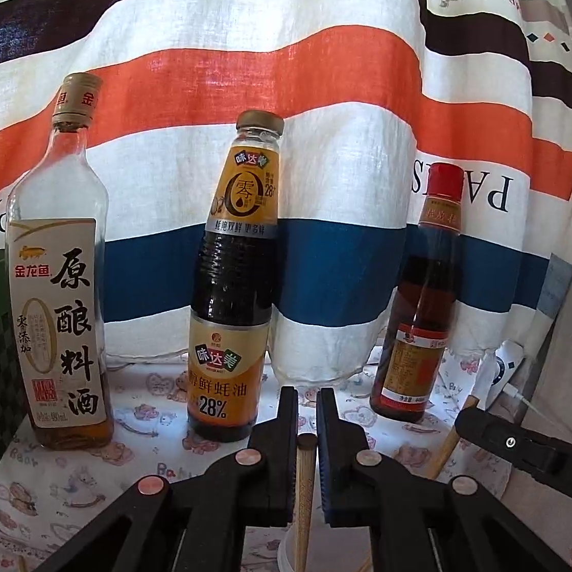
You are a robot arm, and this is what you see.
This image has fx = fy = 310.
After turning this image a quarter turn counterclockwise, is the oyster-sauce bottle seen at 236,291 below or above the cooking-wine bottle seen at 60,281?
Above

From the camera's view, which side of the cooking-wine bottle seen at 60,281 should I push, left or right, to slide it toward the oyster-sauce bottle seen at 236,291?
Left

If the robot was trying to centre the red-capped bottle seen at 422,301, did its aim overshoot to the right?
No

Would it be incorrect to say the red-capped bottle seen at 422,301 sits farther from the lens than the cooking-wine bottle seen at 60,281?
No

